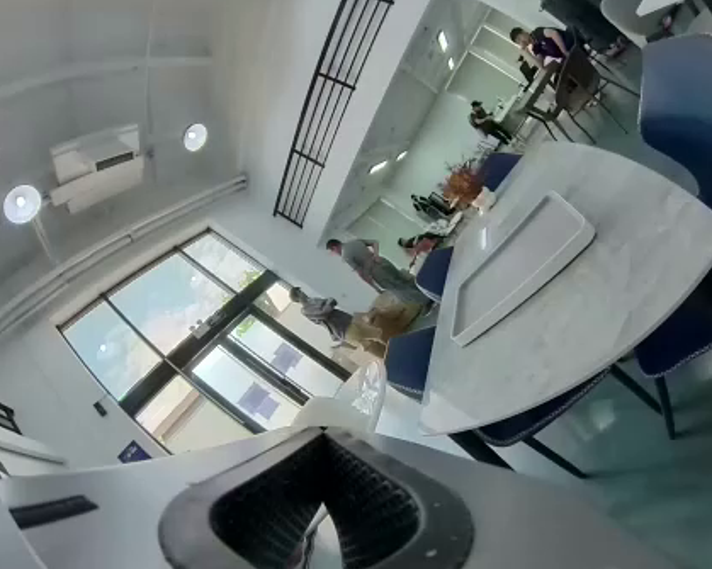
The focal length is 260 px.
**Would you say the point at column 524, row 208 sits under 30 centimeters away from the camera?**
Nope.

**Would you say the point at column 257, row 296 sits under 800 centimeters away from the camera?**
Yep.

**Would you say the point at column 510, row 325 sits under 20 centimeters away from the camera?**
Nope.

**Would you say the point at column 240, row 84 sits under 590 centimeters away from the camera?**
Yep.

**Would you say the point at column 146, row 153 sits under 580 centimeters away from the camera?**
Yep.

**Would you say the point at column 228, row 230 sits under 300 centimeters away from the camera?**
Nope.

